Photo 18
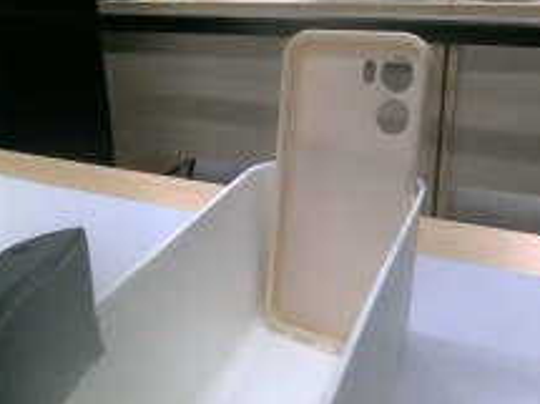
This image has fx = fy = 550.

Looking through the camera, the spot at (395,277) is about 225 millimeters away.
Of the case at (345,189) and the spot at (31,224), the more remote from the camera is the spot at (31,224).
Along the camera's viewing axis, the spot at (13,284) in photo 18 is 73 millimeters out.
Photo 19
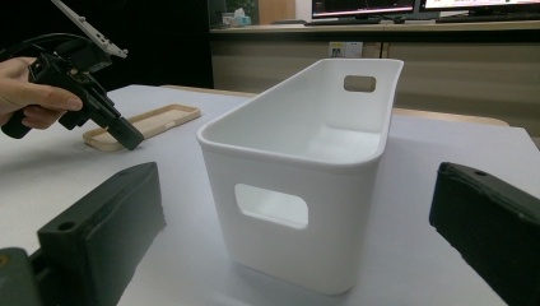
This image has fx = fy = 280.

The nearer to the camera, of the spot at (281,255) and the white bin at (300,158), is the white bin at (300,158).
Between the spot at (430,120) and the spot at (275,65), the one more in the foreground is the spot at (430,120).
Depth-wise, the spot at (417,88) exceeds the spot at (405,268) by 1204 millimeters.
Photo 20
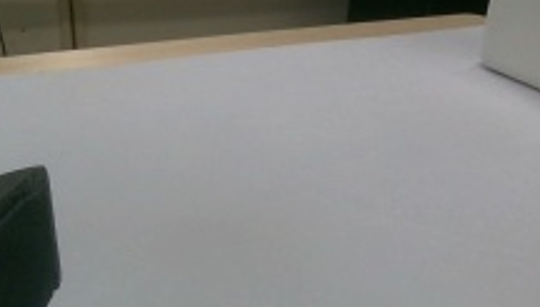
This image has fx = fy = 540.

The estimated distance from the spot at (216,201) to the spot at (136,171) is 51 millimeters.
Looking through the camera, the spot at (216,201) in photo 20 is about 281 millimeters away.
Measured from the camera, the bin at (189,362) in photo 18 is 261 millimeters away.
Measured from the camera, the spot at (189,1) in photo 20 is 1634 millimeters away.
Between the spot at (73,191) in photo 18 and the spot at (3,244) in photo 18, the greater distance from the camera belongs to the spot at (73,191) in photo 18.
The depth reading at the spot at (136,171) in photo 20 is 297 millimeters.
